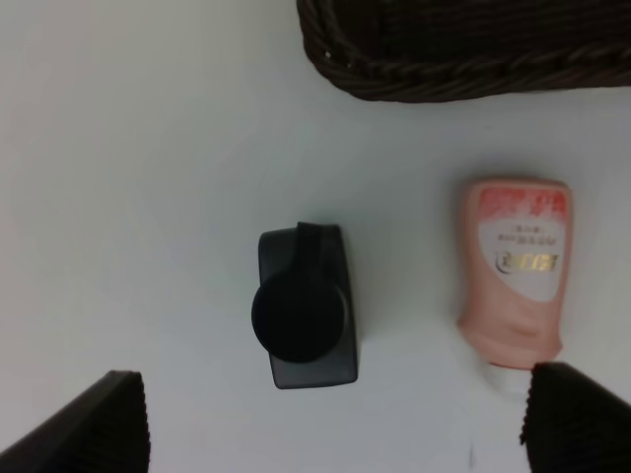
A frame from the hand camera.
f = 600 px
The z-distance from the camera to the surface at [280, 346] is 198 mm.
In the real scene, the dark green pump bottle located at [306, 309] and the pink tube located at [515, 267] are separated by 139 mm, point to point.
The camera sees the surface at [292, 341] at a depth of 198 mm.
